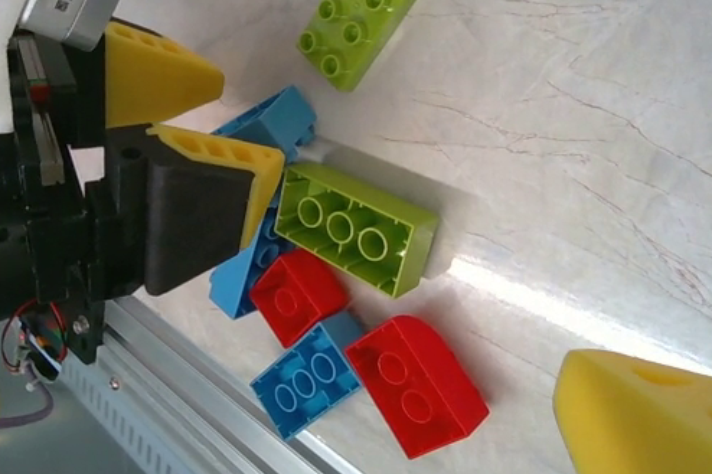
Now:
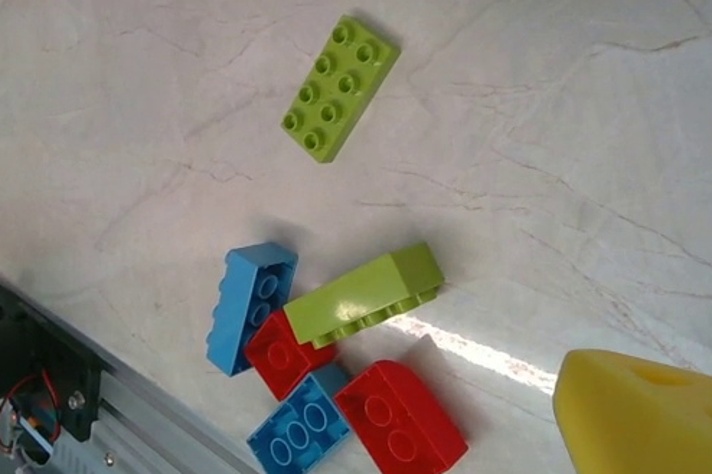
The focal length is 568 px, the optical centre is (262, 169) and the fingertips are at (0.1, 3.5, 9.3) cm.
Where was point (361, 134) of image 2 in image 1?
[389, 58]
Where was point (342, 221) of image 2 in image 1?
[361, 157]
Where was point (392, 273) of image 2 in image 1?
[415, 220]
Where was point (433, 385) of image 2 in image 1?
[454, 343]
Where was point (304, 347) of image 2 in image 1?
[314, 295]
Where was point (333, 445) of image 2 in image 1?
[342, 398]
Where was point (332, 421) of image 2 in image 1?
[341, 373]
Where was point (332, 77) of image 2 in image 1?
out of view
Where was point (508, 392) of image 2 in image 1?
[539, 358]
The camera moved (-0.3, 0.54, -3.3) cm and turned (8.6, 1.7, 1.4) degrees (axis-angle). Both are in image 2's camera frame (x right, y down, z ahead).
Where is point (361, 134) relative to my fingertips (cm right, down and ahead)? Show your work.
Match in image 1: (389, 58)
Lens distortion: small
Corrected for the turn = (389, 58) rotated by (-8.6, -1.7, -1.4) degrees = (368, 142)
Disparity in y = 142 - 134 = 8 px, too small to triangulate
Estimated depth ≈ 26.6 cm
Right of the camera = (x - centre x) * depth / focal length = (361 - 262) * 26.6 / 568 = 4.6 cm
Down from the camera = (y - centre y) * depth / focal length = (134 - 169) * 26.6 / 568 = -1.6 cm
Offset = (right, down, depth) - fingertips = (4.6, -1.6, 26.6) - (0.1, 3.5, 9.3) = (4.5, -5.1, 17.3) cm
Between the fingers? no
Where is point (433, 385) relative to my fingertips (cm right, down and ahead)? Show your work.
Match in image 1: (454, 343)
Lens distortion: small
Corrected for the turn = (454, 343) rotated by (-8.6, -1.7, -1.4) degrees = (452, 434)
Disparity in y = 434 - 385 = 49 px
Pixels from centre = 434 - 169 = 265 px
Depth = (focal length * move down - pixels from centre * move ahead) / disparity = (568 * 0.54 - 265 * (-3.3)) / 49 = (306.72 - (-874.5)) / 49 = 1181.22 / 49 = 24.1 cm
Right of the camera = (x - centre x) * depth / focal length = (433 - 262) * 24.1 / 568 = 7.3 cm
Down from the camera = (y - centre y) * depth / focal length = (385 - 169) * 24.1 / 568 = 9.2 cm
Offset = (right, down, depth) - fingertips = (7.3, 9.2, 24.1) - (0.1, 3.5, 9.3) = (7.2, 5.7, 14.8) cm
Between the fingers? no
